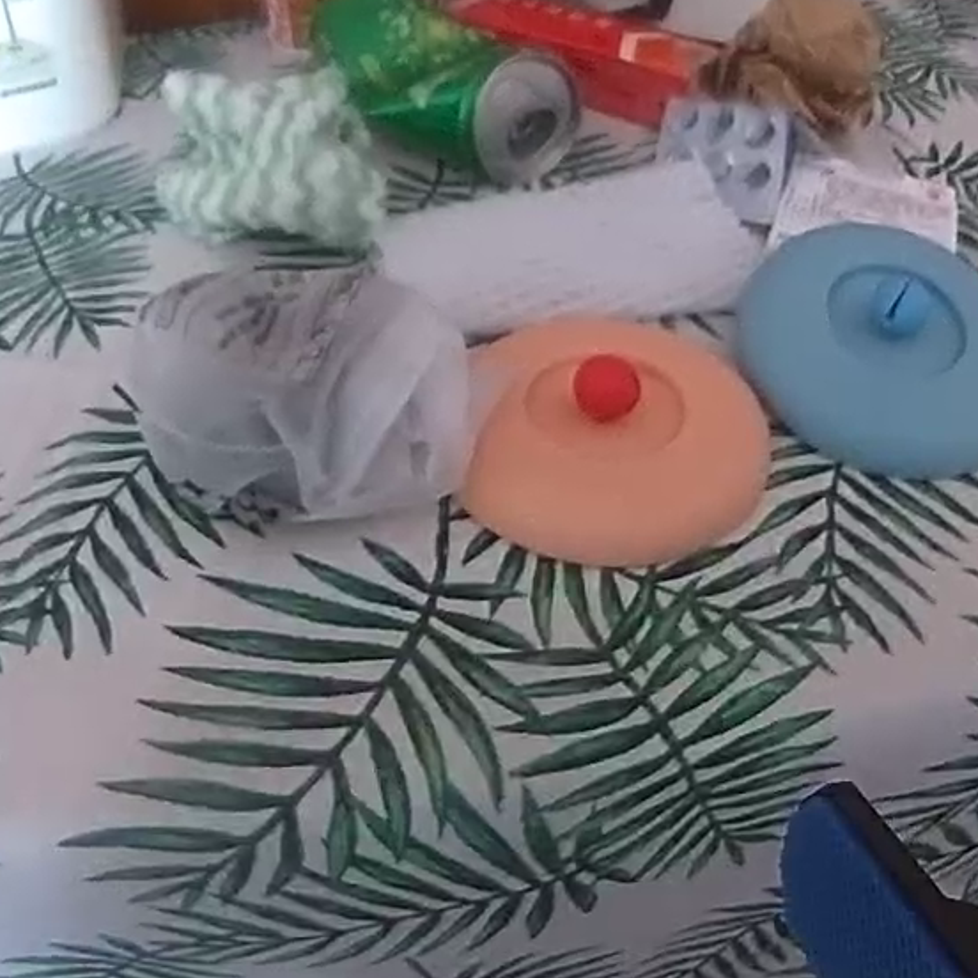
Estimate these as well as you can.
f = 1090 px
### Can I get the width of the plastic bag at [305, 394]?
8.3 centimetres

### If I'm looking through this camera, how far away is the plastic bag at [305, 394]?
26.8 centimetres

